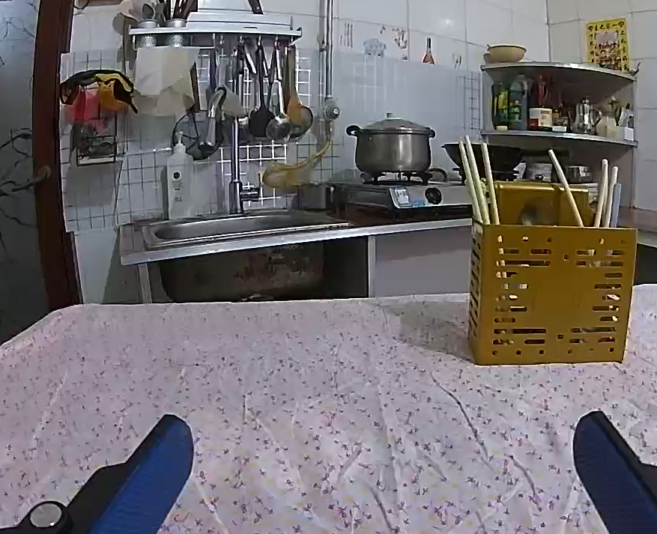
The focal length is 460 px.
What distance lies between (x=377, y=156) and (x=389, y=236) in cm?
30.5

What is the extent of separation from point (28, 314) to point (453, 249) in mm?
1472

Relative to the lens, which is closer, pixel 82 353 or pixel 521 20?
pixel 82 353

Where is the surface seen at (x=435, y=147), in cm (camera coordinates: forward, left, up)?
(193.2, -45.7, 52.3)

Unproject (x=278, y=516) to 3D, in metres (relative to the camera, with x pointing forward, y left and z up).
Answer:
(0.225, 0.030, -0.134)

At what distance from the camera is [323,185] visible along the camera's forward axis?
1.598 meters

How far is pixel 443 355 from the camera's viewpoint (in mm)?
429

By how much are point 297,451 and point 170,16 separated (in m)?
1.470

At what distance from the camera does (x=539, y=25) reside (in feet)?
6.847

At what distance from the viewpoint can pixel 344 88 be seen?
169.4cm

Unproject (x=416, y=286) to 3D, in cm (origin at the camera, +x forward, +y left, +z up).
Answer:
(136.2, -26.0, -5.7)

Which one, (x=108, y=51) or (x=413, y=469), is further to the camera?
(x=108, y=51)

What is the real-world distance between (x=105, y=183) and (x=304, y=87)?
78.6 cm

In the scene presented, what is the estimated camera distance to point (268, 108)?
148.1cm

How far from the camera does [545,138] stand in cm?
199.3

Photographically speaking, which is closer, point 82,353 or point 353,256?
point 82,353

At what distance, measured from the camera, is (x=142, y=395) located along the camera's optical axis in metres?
0.361

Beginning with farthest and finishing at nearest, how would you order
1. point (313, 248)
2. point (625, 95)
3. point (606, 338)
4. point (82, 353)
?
point (625, 95)
point (313, 248)
point (82, 353)
point (606, 338)

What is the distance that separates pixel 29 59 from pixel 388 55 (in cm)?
137.5

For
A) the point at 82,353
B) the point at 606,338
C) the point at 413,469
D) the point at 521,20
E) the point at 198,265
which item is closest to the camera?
the point at 413,469

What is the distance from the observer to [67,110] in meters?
1.287

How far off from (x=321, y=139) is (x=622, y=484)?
168.4 cm

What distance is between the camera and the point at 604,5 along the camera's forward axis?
1.763 meters
